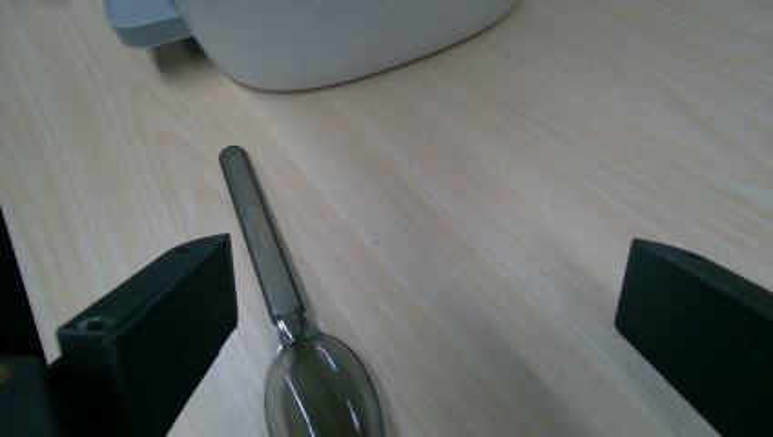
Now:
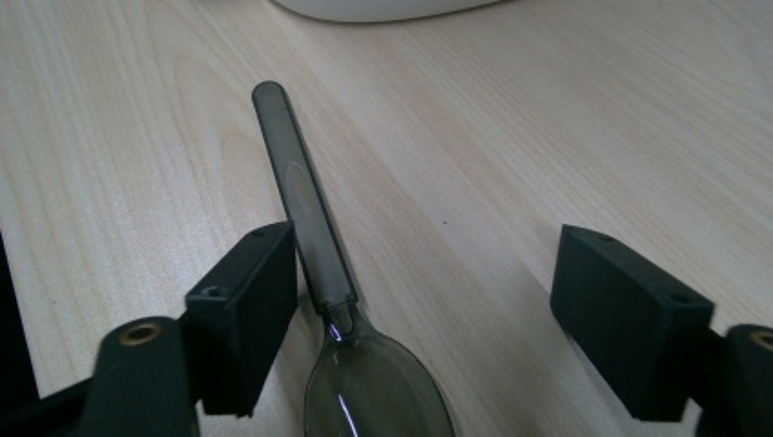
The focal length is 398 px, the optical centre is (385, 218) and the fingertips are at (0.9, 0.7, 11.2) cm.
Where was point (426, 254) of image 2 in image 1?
[361, 269]
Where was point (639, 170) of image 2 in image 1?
[532, 183]
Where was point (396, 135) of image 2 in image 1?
[335, 177]
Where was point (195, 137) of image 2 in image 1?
[176, 197]
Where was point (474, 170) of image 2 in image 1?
[399, 198]
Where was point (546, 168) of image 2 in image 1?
[456, 190]
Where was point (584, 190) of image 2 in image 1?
[487, 204]
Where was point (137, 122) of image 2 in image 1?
[129, 191]
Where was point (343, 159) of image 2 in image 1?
[294, 201]
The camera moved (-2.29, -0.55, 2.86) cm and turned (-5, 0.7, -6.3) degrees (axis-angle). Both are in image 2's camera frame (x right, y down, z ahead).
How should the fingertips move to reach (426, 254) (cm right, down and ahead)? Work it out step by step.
Same point in image 1: (361, 269)
Lens distortion: small
Without the rotation = (361, 269) rotated by (5, -0.7, 6.3) degrees = (353, 231)
Parallax in x = 353 − 426 = -73 px
Pixels from centre = 353 − 385 = -32 px
Depth = (focal length × move right − pixels from centre × move ahead) ÷ parallax = (398 × (-2.29) − (-32) × 2.86) ÷ (-73) = (-911.42 − (-91.52)) ÷ (-73) = -819.9 ÷ (-73) = 11.2 cm
Right of the camera = (x − centre x) × depth ÷ focal length = (426 − 385) × 11.2 ÷ 398 = 1.2 cm
Down from the camera = (y − centre y) × depth ÷ focal length = (254 − 218) × 11.2 ÷ 398 = 1.0 cm
Offset = (right, down, depth) − fingertips = (1.2, 1.0, 11.2) − (0.9, 0.7, 11.2) = (0.3, 0.3, 0.0) cm
Is that point where the fingertips would close? yes
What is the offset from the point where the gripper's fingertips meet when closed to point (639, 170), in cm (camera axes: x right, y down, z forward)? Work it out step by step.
Same point in image 1: (532, 183)
Lens distortion: small
Without the rotation = (532, 183) rotated by (5, -0.7, 6.3) degrees = (533, 164)
Parallax in x = 533 − 639 = -106 px
Pixels from centre = 533 − 385 = 148 px
Depth = (focal length × move right − pixels from centre × move ahead) ÷ parallax = (398 × (-2.29) − 148 × 2.86) ÷ (-106) = (-911.42 − 423.28) ÷ (-106) = -1334.7 ÷ (-106) = 12.6 cm
Right of the camera = (x − centre x) × depth ÷ focal length = (639 − 385) × 12.6 ÷ 398 = 8.0 cm
Down from the camera = (y − centre y) × depth ÷ focal length = (170 − 218) × 12.6 ÷ 398 = -1.5 cm
Offset = (right, down, depth) − fingertips = (8.0, -1.5, 12.6) − (0.9, 0.7, 11.2) = (7.1, -2.2, 1.4) cm
Is that point where the fingertips would close? no
